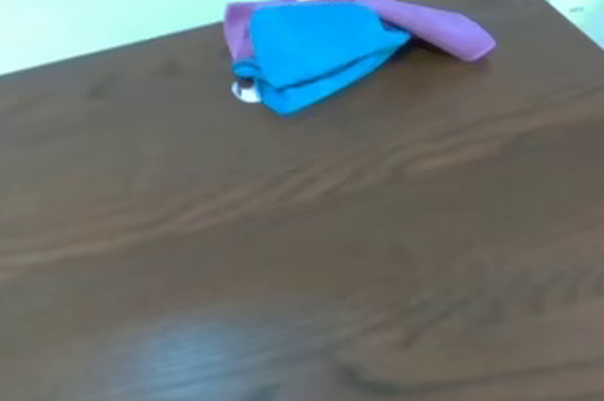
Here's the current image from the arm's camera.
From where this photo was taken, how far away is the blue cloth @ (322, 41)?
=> Roughly 69.5 centimetres from the viewpoint.
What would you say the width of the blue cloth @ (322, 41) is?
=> 14.6 centimetres
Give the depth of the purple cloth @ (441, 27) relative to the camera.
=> Estimated at 70.6 centimetres.
